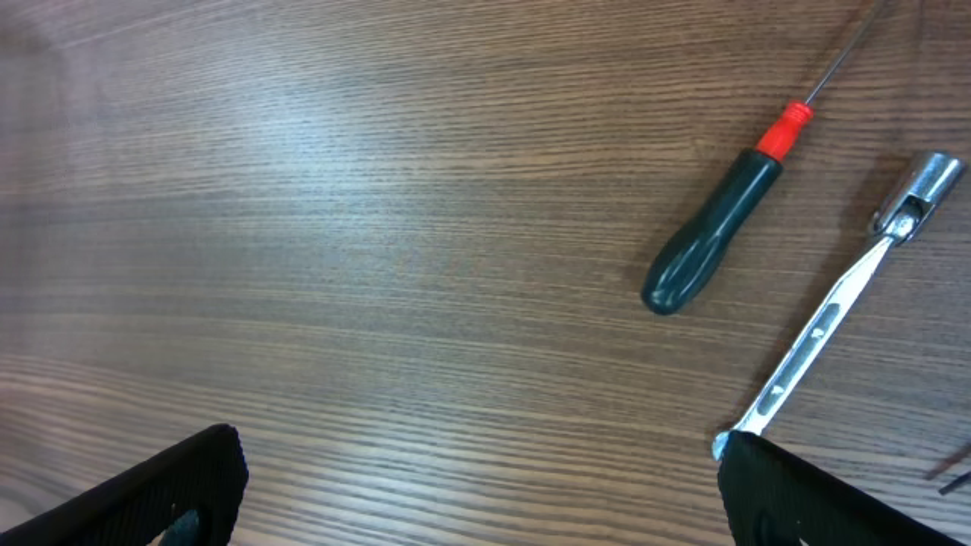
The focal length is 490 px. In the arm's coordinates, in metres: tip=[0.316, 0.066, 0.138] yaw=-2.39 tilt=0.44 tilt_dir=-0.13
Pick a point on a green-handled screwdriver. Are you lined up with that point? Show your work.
Green-handled screwdriver: pixel (689, 258)
Where the gripper would land: (572, 314)
Offset right in the picture ≈ 0.050 m
Offset up in the picture ≈ 0.030 m
Picture right, in the arm's axes = (cos(yaw), sin(yaw)) = (cos(-2.39), sin(-2.39)) = (-0.731, -0.683)
Picture up, in the arm's axes = (-sin(yaw), cos(yaw)) = (0.683, -0.731)
Move = offset right × picture right + offset up × picture up = 0.050 × (-0.731, -0.683) + 0.030 × (0.683, -0.731) = (-0.016, -0.056) m
New position = tip + move = (0.316, 0.066) + (-0.016, -0.056) = (0.300, 0.010) m
Distance to move = √((-0.016)² + (-0.056)²) = 0.058 m
Lined up (within 0.02 m)? 0.058 ≥ 0.02, so no
